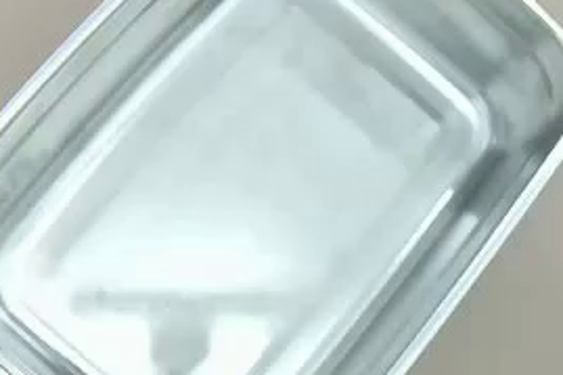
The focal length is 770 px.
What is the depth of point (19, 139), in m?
0.197
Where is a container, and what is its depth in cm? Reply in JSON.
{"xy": [235, 204], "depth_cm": 25.5}
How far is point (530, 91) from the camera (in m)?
0.248
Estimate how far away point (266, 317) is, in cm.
25.4
